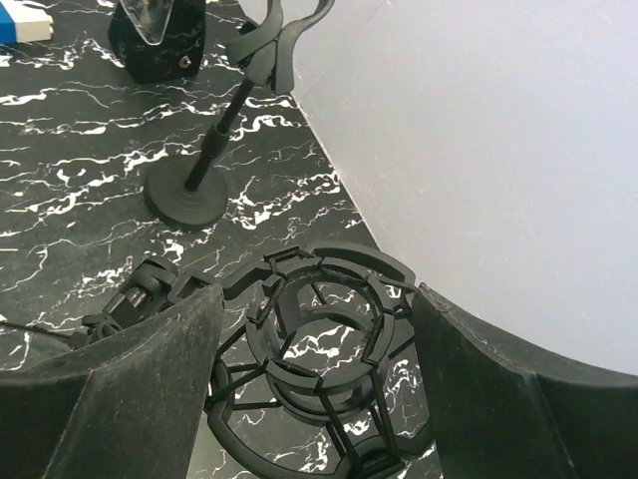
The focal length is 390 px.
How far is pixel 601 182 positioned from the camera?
42.5cm

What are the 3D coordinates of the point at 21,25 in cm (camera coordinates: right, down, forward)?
(-36.0, -26.3, 46.8)

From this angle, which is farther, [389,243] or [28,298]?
[389,243]

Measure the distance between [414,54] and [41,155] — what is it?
0.48 m

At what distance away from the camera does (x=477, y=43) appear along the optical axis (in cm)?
46.9

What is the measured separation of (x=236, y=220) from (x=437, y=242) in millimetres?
303

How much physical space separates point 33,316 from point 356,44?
0.54 meters

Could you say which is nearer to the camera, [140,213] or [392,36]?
[140,213]

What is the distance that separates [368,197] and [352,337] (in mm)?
236

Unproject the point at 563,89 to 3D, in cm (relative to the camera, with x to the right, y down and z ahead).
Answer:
(26.7, -16.8, 42.2)

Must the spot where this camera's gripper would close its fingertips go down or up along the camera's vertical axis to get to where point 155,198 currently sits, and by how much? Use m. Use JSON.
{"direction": "up", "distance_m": 0.076}

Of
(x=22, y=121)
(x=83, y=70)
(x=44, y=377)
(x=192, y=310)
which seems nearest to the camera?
(x=44, y=377)

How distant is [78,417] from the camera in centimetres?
6.2

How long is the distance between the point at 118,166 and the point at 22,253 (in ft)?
0.49

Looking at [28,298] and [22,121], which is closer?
[28,298]

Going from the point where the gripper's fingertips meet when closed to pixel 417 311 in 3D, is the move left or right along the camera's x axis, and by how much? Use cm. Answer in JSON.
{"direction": "right", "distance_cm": 3.7}

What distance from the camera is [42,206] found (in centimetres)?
43.0

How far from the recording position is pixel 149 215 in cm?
49.0

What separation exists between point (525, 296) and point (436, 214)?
16.7 cm

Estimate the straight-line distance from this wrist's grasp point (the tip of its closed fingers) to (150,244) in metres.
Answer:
0.39

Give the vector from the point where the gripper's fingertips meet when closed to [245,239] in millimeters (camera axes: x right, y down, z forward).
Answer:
(-102, -26, 400)

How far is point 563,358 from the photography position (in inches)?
3.25

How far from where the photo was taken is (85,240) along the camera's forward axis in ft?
1.45

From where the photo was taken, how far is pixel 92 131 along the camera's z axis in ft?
1.61

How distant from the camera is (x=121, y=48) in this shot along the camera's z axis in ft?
1.80

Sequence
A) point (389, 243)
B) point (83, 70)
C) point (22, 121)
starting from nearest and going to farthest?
point (22, 121), point (83, 70), point (389, 243)

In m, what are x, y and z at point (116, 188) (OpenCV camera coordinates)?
(-0.252, -0.068, 0.480)
